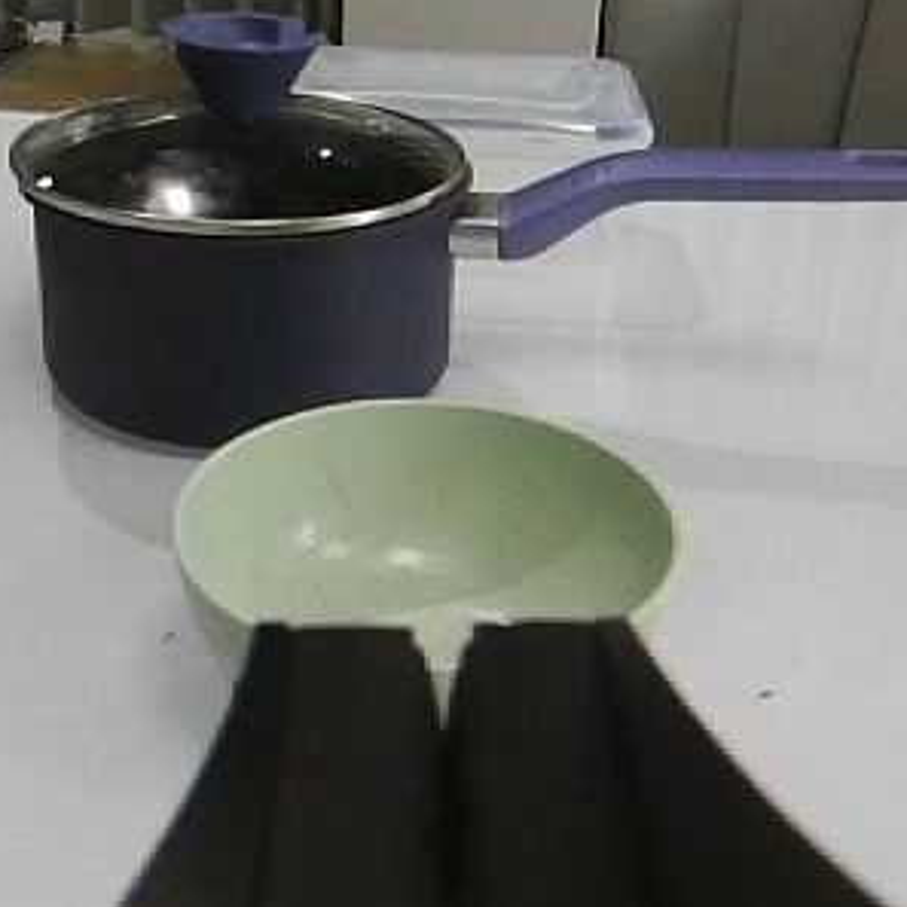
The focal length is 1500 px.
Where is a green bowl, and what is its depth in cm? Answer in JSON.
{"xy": [432, 523], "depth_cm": 46.5}
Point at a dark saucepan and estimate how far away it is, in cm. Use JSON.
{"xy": [248, 273], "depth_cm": 51.5}
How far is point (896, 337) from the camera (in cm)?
66.4
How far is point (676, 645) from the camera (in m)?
0.45
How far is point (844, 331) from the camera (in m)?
0.67
